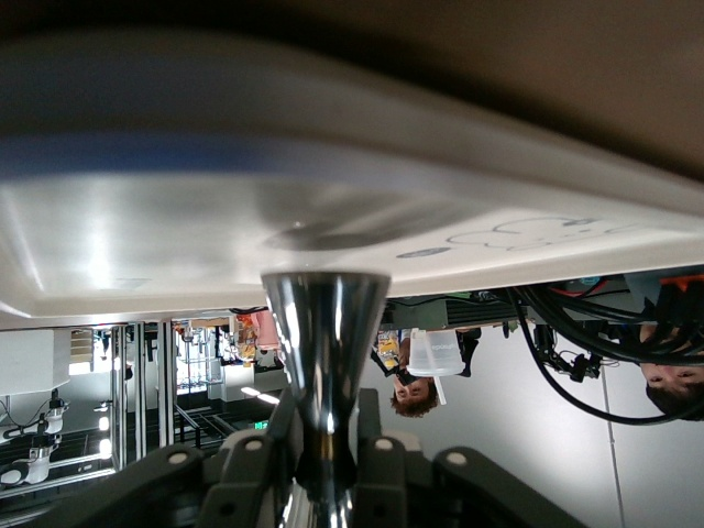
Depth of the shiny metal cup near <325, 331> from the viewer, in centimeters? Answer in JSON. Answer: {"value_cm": 12.1}
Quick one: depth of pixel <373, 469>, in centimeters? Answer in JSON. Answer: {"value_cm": 10.6}
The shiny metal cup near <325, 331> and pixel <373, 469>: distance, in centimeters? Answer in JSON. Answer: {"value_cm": 3.8}
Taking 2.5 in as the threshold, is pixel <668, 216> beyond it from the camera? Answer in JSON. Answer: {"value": true}
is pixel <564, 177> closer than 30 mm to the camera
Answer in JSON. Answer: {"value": false}
